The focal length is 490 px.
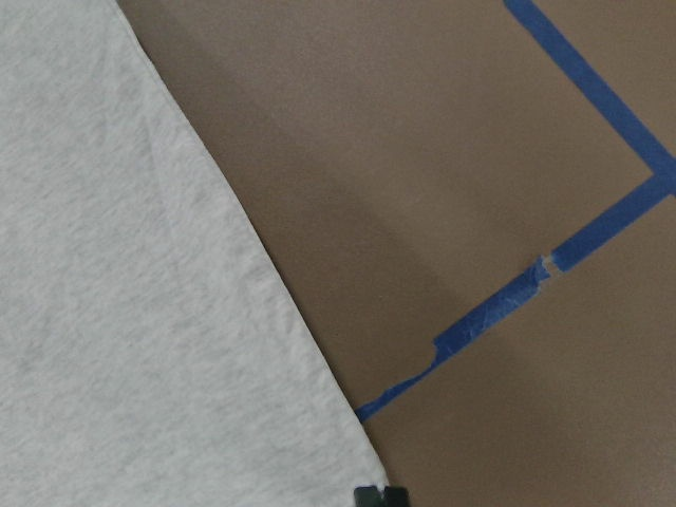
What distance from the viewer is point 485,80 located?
212 millimetres

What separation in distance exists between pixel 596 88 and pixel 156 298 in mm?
211

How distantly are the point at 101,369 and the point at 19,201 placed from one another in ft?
0.301

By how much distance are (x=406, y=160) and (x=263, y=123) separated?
0.221 ft

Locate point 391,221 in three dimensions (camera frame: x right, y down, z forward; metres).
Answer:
(0.023, -0.013, 0.211)

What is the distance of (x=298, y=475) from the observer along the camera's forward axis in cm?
19.6

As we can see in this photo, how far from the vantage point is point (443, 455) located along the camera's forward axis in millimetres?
198

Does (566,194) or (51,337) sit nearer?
(566,194)

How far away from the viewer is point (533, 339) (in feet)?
0.650

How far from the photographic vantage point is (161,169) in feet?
0.743

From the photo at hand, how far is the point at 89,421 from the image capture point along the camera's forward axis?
21.8 cm

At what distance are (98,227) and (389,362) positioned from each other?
147 millimetres

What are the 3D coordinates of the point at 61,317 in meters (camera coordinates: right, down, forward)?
(-0.128, 0.030, 0.225)

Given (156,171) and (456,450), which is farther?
(156,171)

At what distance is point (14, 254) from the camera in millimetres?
231

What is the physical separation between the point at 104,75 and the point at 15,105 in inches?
1.92

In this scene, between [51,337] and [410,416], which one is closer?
[410,416]

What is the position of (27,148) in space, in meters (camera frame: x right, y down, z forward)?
(-0.152, -0.051, 0.237)

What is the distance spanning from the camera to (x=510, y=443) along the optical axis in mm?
195

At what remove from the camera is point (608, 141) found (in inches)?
7.97

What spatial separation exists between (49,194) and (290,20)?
141 mm
